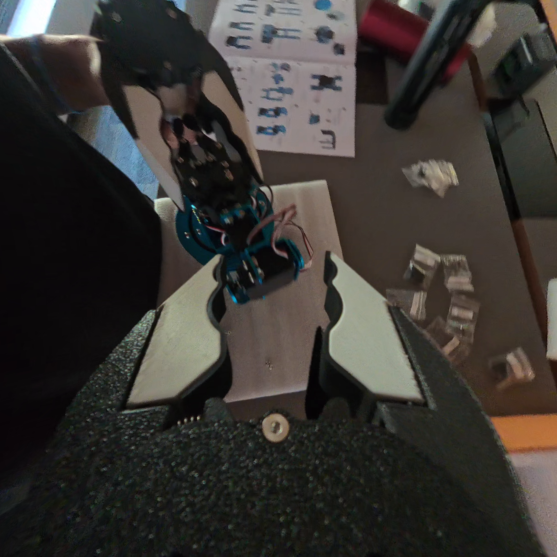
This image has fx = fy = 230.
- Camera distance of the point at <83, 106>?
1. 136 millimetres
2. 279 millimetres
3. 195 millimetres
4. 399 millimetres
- 2
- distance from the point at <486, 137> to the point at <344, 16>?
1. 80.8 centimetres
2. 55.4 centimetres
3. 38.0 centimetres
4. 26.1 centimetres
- 3
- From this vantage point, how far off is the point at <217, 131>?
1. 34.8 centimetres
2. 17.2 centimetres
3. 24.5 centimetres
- 3
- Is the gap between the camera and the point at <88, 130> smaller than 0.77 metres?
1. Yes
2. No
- 2
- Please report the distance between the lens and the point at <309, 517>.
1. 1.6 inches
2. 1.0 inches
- 1
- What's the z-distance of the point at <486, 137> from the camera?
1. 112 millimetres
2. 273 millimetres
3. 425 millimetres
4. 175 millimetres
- 3
